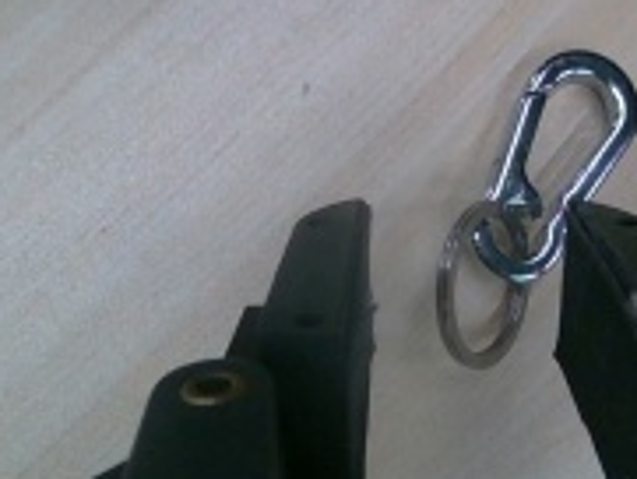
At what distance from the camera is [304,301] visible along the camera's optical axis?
8.3 cm

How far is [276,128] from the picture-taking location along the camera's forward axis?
0.465ft

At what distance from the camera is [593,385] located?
0.090 meters

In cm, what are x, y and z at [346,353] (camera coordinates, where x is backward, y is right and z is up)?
(-7.7, 0.3, -1.1)

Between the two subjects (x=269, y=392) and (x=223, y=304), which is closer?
(x=269, y=392)

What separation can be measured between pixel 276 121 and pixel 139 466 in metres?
0.089

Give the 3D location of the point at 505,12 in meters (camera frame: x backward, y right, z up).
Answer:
(-0.146, 0.037, 0.045)

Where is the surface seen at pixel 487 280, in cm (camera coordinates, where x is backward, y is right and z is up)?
(-14.3, 3.2, -0.8)

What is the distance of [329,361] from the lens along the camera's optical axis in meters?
0.076

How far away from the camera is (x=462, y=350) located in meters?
0.141

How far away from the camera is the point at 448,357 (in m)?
0.142

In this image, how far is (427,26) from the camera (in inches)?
5.70

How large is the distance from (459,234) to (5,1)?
0.299 feet

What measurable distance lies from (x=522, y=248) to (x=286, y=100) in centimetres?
5.2

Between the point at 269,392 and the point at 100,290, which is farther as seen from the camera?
the point at 100,290

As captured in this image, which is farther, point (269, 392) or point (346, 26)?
point (346, 26)

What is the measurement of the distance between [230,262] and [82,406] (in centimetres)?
3.5

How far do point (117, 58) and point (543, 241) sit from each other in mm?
85

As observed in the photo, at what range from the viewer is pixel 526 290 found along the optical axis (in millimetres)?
142

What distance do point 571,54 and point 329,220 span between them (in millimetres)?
70

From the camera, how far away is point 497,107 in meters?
0.145
